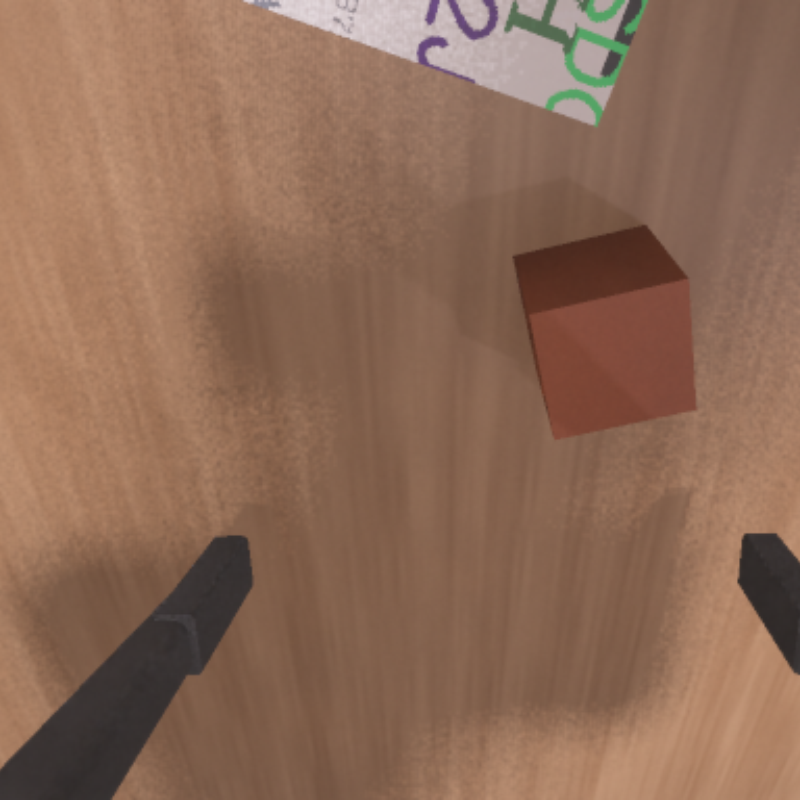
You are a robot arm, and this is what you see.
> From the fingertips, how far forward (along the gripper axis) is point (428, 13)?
0.6 centimeters.
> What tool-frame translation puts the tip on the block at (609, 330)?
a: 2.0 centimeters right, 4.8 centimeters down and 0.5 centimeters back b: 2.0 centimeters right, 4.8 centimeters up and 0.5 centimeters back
b
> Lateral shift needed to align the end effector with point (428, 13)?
1.2 centimeters left.
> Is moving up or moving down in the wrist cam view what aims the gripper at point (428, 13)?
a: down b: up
b
